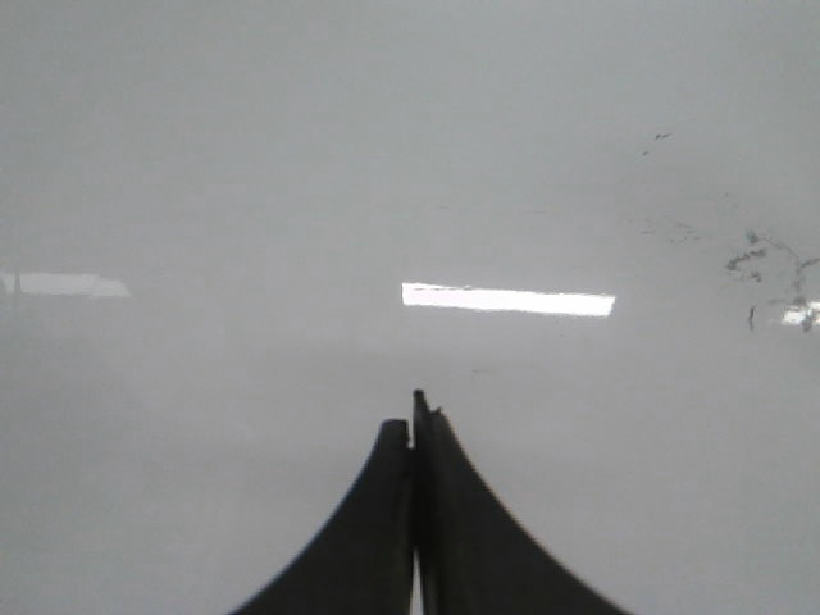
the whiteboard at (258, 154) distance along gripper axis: 30.4 centimetres
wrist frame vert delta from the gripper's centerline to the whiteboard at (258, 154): up 1.3 centimetres
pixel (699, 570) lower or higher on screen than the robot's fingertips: lower
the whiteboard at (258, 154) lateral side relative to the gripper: left
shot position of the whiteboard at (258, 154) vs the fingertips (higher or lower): higher
